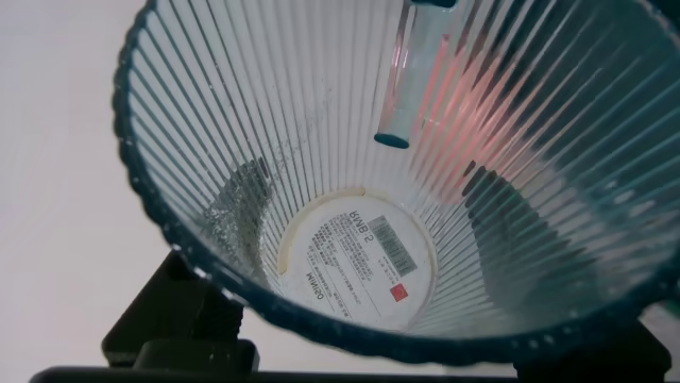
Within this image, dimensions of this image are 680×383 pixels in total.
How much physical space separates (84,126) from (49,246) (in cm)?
11.3

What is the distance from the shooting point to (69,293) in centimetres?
29.6

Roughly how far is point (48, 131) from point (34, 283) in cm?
13.9

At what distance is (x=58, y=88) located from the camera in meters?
0.326

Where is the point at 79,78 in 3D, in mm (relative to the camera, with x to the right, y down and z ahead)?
(-246, -108, 328)

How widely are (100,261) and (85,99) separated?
15.4cm

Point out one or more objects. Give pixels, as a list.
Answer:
- cup (361, 255)

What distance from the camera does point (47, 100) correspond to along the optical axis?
324 mm

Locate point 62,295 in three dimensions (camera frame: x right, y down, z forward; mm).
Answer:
(-236, 91, 296)

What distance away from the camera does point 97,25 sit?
1.103ft

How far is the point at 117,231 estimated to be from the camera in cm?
30.6

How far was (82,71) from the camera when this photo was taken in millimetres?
329

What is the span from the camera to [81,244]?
30.3 centimetres

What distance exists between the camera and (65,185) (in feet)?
1.021
